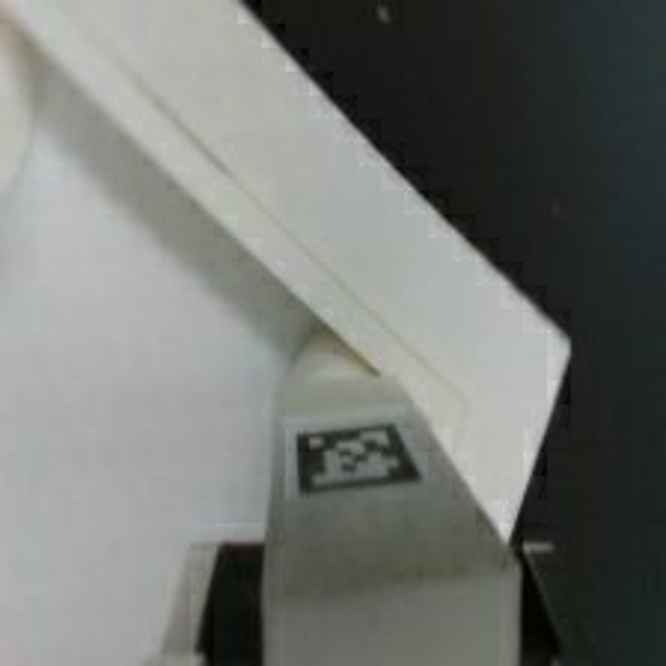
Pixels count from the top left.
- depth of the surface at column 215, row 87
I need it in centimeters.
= 10.9
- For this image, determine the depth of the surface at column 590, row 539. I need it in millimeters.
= 158
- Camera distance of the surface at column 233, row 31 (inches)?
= 4.3
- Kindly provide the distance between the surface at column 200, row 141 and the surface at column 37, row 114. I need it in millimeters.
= 57
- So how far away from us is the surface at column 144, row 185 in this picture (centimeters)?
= 13.6
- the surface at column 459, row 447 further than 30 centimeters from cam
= nope
